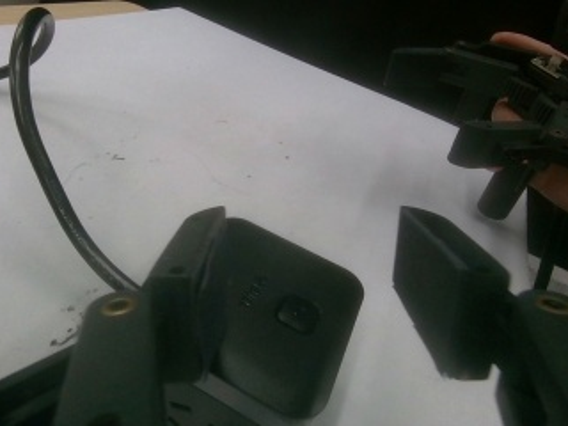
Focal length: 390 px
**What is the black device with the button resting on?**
It is resting on the white surface.

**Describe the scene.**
A robot gripper with two dark jaws is held over a white surface, with a black rounded device that has a button between them. A thick black cable curves along the left side. At the upper right, a hand is near another dark mechanical gripper.

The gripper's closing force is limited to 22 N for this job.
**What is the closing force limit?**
The closing force limit is 22 N.

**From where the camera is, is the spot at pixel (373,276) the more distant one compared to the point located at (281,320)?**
Yes

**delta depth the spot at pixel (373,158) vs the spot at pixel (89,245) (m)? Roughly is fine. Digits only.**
0.19

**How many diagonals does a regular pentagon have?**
A regular pentagon has five diagonals.

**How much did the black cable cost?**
Can't tell from the photo.

